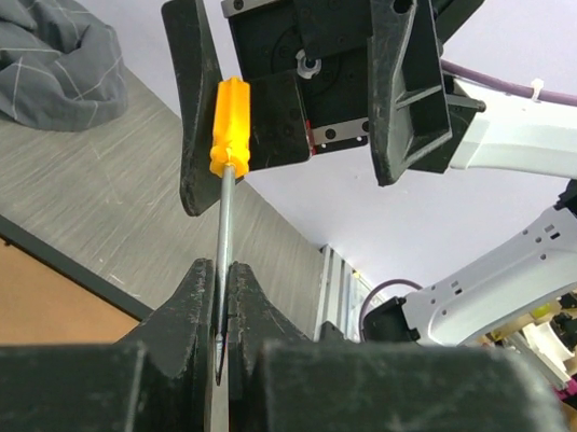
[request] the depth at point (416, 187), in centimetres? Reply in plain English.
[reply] About 81.7 centimeters from the camera.
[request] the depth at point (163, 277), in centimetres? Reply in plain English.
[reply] About 51.0 centimeters from the camera.
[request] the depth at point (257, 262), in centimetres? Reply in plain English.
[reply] About 67.5 centimeters from the camera.
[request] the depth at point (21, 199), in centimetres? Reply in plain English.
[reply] About 42.3 centimeters from the camera.
